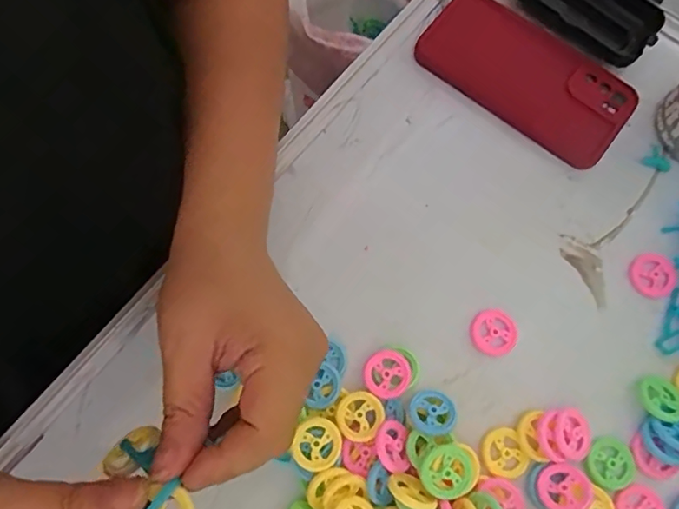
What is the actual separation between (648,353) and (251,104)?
0.304 meters

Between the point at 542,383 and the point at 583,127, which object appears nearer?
the point at 542,383

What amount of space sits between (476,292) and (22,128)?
42.6 centimetres

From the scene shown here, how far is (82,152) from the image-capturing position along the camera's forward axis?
1.651 feet

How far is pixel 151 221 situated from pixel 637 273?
1.399 feet

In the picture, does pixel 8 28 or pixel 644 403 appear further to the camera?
pixel 8 28

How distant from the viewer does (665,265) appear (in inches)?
14.34

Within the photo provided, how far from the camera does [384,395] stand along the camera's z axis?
33.2 centimetres

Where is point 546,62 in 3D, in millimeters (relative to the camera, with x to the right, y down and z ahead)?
(157, -146, 402)

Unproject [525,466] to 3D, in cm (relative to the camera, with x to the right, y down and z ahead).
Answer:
(11.5, 13.1, 32.5)

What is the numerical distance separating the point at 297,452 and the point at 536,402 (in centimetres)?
15.3

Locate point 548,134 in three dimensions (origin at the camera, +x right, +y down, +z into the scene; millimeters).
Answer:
(156, -90, 393)

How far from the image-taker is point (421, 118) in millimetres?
397

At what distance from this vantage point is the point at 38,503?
8.14 inches

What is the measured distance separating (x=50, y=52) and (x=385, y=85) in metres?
0.309

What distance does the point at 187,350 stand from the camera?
0.231m

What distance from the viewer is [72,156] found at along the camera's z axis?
50.1 centimetres

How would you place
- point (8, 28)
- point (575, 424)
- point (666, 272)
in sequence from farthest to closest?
1. point (8, 28)
2. point (666, 272)
3. point (575, 424)

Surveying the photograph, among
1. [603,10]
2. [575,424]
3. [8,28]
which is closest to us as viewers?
[575,424]

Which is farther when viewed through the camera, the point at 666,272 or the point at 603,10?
the point at 603,10

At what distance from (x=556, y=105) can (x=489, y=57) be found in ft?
0.203

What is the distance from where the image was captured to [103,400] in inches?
13.31

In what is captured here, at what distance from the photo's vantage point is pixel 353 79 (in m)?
0.408
